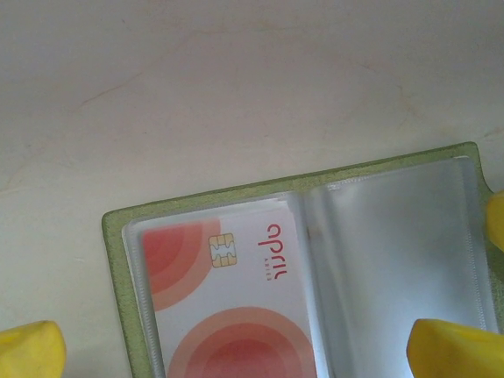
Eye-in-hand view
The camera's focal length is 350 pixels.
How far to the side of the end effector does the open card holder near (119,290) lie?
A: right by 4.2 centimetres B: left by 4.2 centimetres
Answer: B
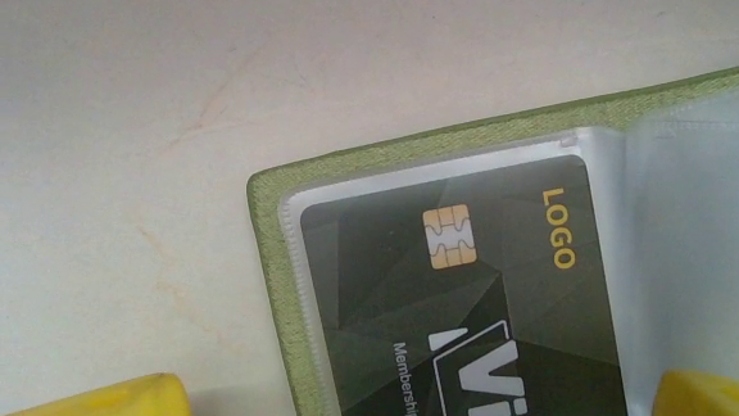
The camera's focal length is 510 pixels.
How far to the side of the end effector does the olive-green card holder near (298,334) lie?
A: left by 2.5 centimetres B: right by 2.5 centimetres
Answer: A
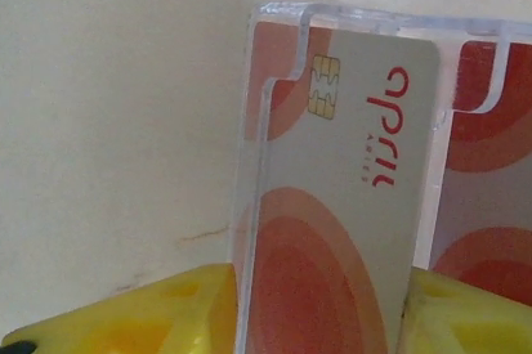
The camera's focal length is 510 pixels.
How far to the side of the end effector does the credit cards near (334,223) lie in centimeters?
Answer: Right by 0.4 centimetres.
